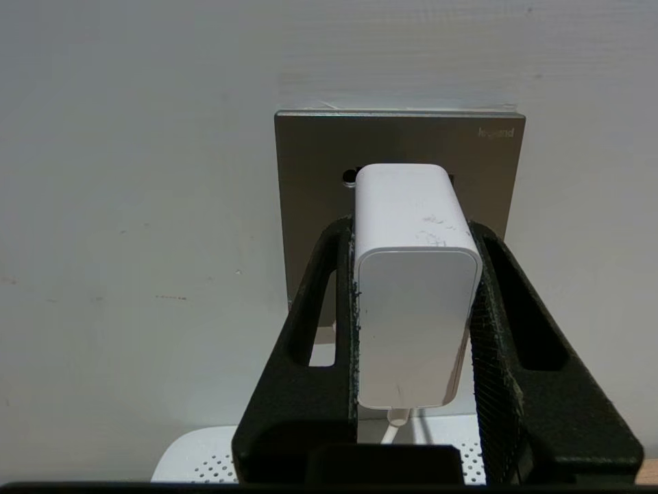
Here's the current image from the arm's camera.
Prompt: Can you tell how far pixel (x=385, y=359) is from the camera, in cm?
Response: around 12.4 cm

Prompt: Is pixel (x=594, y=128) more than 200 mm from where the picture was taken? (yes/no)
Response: no

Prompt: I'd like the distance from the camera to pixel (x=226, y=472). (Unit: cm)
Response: around 21.3 cm

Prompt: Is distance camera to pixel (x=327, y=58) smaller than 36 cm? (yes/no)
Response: yes

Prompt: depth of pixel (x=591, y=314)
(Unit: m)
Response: around 0.199 m

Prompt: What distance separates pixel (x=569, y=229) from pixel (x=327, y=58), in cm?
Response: around 12.1 cm

